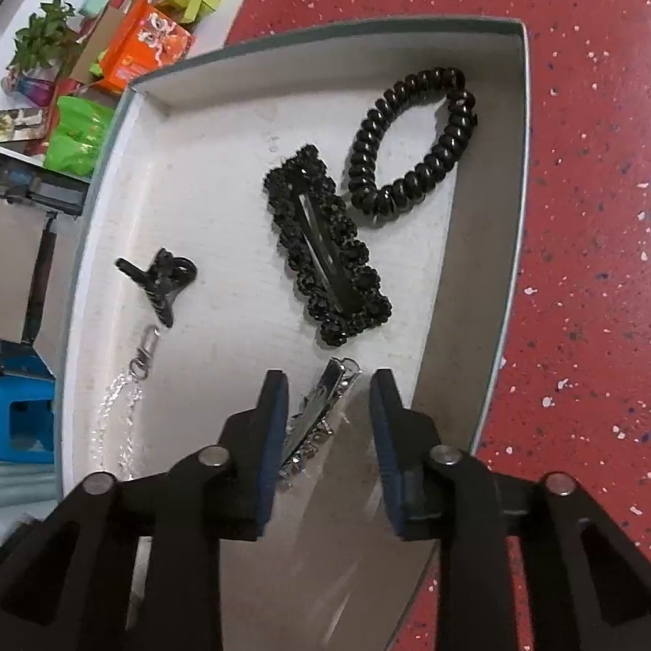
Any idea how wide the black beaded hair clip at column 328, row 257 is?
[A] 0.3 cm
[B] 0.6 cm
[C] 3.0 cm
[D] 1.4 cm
C

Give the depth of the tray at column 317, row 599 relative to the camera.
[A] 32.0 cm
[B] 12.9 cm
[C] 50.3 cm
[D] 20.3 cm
B

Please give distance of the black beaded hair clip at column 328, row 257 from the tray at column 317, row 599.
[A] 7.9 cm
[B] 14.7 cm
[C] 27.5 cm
B

